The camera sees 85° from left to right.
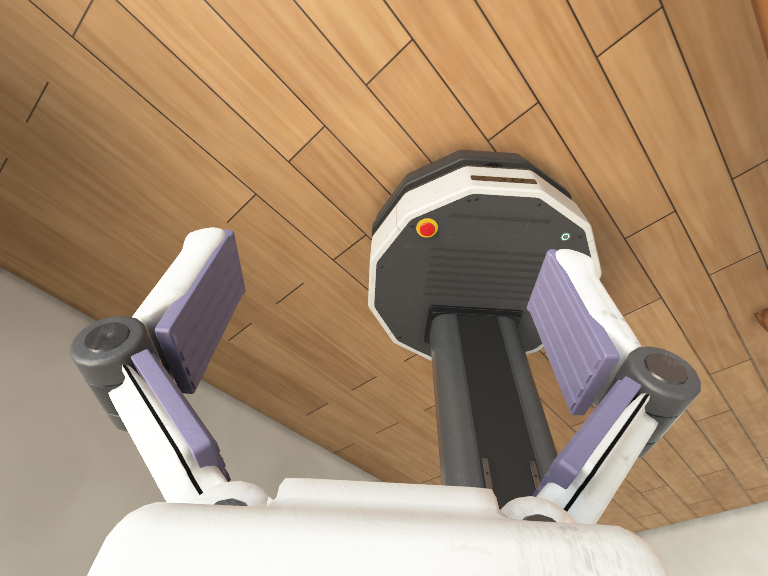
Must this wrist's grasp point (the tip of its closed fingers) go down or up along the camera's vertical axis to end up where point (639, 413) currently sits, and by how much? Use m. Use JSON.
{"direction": "down", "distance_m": 0.032}

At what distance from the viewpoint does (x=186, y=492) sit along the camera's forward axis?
7.3 cm

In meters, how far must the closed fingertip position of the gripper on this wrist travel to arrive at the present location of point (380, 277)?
0.867

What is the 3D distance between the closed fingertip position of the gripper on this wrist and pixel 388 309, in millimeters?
933

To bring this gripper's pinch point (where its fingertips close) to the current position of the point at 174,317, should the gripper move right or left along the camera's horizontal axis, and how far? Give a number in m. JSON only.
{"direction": "left", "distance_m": 0.051}

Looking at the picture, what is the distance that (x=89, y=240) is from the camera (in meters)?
1.268

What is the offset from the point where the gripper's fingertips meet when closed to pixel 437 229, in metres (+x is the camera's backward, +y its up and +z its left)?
(-0.776, 0.122, -0.116)

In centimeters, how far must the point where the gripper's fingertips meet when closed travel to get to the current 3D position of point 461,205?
77.5

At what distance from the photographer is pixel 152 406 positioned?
0.259ft

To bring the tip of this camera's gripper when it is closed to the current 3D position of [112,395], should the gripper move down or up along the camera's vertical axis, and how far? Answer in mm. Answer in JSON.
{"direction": "down", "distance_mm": 29}

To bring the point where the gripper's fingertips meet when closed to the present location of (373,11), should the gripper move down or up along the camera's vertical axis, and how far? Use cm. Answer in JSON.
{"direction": "up", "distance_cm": 57.6}

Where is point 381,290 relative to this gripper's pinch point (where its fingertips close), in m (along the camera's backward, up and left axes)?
(-0.892, -0.012, 0.008)

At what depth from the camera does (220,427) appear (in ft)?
5.386

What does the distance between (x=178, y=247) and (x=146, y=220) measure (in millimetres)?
114

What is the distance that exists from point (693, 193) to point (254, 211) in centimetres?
120.2

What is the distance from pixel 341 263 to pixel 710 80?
1019 millimetres

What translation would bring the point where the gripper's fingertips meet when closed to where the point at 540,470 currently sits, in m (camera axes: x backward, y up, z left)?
(-0.600, -0.330, -0.276)

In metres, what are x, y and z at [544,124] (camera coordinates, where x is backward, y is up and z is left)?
(-1.012, 0.398, -0.390)

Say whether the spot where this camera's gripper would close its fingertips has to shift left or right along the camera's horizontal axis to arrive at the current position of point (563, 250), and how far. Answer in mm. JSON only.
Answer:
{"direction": "right", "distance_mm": 53}

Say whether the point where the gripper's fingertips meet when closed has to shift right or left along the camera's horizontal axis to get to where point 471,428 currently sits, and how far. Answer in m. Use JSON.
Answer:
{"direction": "right", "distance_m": 0.166}
